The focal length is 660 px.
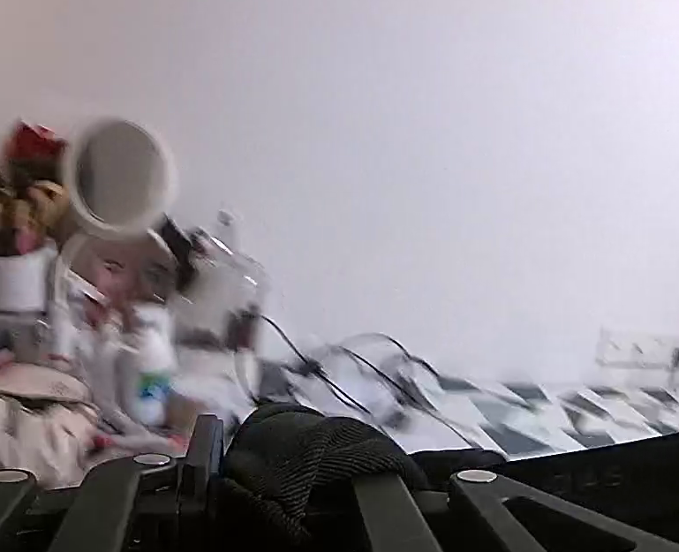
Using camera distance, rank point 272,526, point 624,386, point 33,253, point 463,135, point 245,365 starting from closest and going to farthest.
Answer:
point 272,526, point 33,253, point 245,365, point 463,135, point 624,386

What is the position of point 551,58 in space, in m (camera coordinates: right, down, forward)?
(0.487, -0.481, 1.376)

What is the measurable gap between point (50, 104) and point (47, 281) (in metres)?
0.348

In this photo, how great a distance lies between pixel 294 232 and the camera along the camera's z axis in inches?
50.02

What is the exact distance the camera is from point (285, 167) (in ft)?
4.071

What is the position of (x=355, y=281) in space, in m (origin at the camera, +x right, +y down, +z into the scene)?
(0.032, 0.011, 1.332)

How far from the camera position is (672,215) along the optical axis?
5.159ft

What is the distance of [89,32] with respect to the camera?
3.542 ft

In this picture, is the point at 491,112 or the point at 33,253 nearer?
the point at 33,253

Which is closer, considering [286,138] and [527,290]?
[286,138]

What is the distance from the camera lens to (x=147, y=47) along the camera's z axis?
111.8cm

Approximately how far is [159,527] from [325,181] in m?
1.201

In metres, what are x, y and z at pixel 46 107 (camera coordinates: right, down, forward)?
(-0.524, -0.309, 1.084)

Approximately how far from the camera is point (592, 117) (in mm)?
1436

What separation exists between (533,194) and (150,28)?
877mm

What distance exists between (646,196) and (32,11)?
1447mm

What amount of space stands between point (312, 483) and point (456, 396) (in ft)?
4.172

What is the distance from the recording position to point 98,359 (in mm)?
984

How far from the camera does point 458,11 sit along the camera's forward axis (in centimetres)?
128.9

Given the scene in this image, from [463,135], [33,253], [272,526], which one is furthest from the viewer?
[463,135]

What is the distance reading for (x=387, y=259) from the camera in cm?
134.4

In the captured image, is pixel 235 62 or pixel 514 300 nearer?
pixel 235 62

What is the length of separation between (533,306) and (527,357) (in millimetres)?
123
